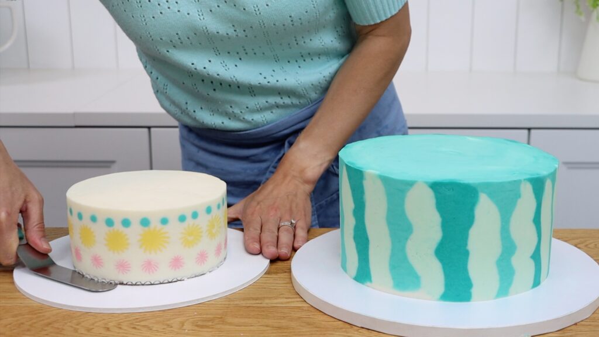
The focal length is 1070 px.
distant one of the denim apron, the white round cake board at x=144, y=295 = the denim apron
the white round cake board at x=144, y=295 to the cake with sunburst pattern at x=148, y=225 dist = 6.5 centimetres
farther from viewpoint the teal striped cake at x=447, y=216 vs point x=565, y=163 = point x=565, y=163
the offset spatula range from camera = 105.3 centimetres
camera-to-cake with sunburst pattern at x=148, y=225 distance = 100.4 centimetres
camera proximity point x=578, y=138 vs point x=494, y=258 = point x=494, y=258
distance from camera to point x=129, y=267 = 101.6 centimetres
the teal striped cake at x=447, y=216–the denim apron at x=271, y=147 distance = 46.4 centimetres
